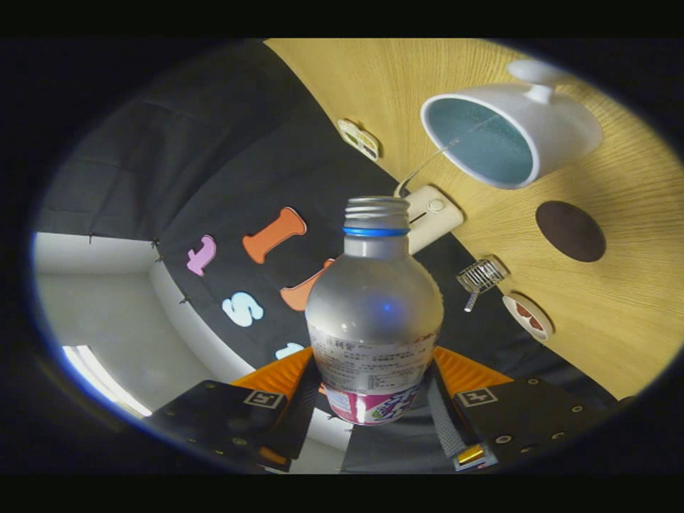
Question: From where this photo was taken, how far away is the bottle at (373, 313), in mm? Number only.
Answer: 84

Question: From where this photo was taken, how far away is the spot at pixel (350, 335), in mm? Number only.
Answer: 85

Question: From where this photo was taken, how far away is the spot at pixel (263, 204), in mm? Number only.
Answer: 871

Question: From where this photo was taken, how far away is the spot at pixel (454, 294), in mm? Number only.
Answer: 777

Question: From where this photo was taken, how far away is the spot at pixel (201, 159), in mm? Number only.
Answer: 768

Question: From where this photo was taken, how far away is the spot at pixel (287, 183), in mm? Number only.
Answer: 844

